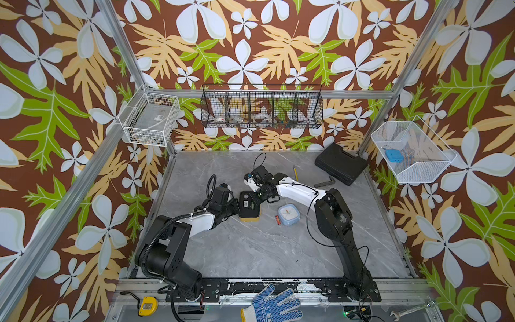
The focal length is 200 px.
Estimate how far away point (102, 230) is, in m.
0.69
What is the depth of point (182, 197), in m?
1.02
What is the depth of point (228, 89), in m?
0.94
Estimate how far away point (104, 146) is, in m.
0.68
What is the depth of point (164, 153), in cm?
118.4
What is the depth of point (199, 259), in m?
0.83
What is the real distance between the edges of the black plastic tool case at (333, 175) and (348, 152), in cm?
19.4
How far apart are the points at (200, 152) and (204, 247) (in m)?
0.61
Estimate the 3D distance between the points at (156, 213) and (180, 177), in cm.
22.8
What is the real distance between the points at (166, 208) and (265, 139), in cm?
67.2
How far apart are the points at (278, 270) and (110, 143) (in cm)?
79.6
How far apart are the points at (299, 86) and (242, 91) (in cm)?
27.4
